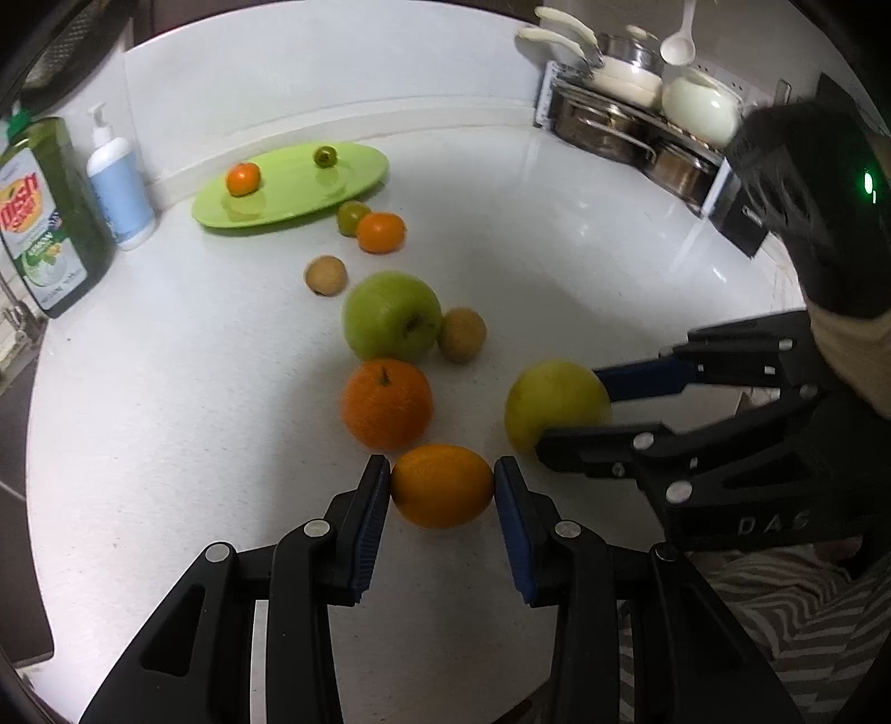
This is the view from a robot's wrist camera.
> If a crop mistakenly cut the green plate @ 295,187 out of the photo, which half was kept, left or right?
Right
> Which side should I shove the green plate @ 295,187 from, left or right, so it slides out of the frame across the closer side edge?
Right
